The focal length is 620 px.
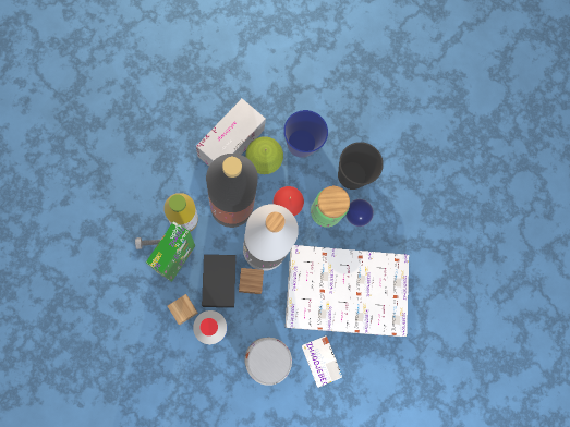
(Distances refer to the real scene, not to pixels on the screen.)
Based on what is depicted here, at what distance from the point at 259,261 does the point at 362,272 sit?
0.751ft

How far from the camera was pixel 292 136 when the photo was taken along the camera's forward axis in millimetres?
1310

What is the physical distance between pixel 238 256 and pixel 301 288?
14.5cm

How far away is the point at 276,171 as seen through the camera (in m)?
1.30

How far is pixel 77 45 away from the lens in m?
1.31

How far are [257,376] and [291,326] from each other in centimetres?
13.4

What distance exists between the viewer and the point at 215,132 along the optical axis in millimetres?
1225

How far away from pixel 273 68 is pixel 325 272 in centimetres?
46.0

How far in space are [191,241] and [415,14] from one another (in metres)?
0.73

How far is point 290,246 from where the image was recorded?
1028 millimetres

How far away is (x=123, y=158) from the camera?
127.4 centimetres

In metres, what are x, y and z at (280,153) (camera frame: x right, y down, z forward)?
(-0.009, -0.122, 1.244)

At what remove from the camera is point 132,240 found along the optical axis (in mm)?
1243

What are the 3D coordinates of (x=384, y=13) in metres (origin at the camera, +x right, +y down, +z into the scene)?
(0.223, -0.449, 1.390)

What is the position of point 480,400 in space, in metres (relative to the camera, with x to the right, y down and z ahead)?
(0.387, 0.370, 1.241)

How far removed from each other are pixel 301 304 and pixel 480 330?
0.37 meters

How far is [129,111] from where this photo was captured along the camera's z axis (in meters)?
1.29

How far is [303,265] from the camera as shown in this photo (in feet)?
4.03
